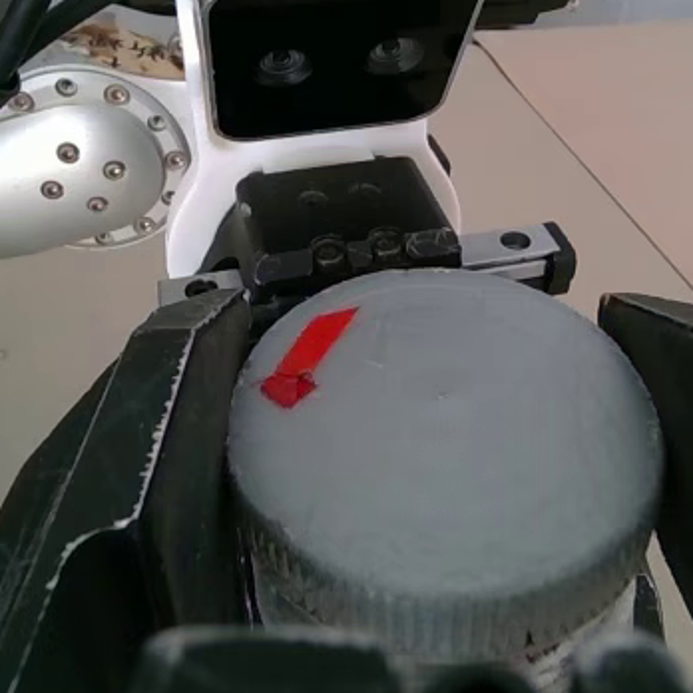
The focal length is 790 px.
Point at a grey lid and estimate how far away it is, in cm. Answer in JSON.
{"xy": [445, 453], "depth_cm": 7.8}
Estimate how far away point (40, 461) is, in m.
0.07
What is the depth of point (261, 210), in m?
0.14
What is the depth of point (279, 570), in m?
0.07
